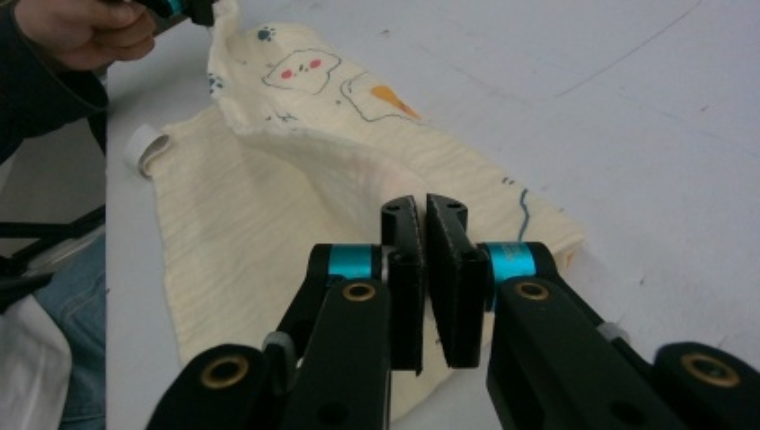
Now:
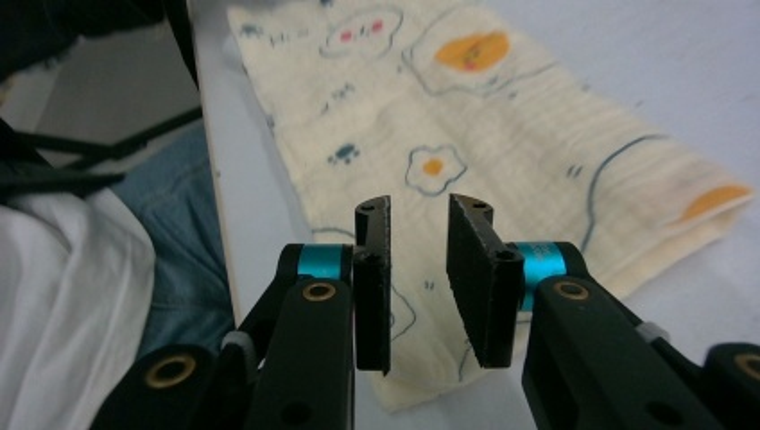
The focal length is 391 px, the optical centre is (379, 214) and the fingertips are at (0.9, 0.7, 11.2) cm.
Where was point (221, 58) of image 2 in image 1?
[123, 162]
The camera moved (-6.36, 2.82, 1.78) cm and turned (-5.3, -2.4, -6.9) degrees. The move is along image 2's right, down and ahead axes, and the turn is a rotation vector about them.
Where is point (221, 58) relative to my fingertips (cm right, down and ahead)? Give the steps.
In image 1: (123, 162)
Lens distortion: small
With the camera's turn undone = (123, 162) rotated by (5.3, 2.4, 6.9) degrees = (151, 97)
Parallax in x = 151 - 221 = -70 px
Pixels from centre = 151 - 379 = -228 px
Depth = (focal length * move right - pixels from centre * move ahead) / parallax = (391 * (-6.36) - (-228) * 1.78) / (-70) = (-2486.76 - (-405.84)) / (-70) = -2080.92 / (-70) = 29.7 cm
Right of the camera ~ -12.1 cm
Down from the camera ~ -12.0 cm
Offset = (right, down, depth) - fingertips = (-12.1, -12.0, 29.7) - (0.9, 0.7, 11.2) = (-13.0, -12.7, 18.5) cm
Between the fingers? no
